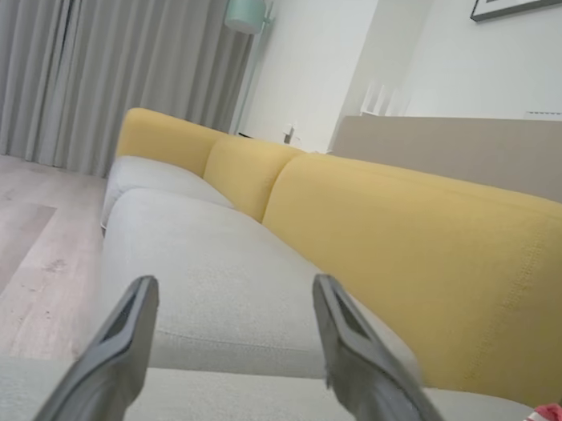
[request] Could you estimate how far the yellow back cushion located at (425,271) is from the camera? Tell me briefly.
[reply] 0.84 m or so.
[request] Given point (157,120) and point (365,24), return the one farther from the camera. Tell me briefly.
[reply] Point (157,120) is more distant.
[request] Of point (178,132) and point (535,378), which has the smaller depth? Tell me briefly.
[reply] Point (535,378).
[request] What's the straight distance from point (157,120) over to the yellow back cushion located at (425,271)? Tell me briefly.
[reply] Approximately 2.23 m.
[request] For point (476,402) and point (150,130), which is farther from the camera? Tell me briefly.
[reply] Point (150,130) is further away.
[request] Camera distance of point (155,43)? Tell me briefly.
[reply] Approximately 3.29 m.
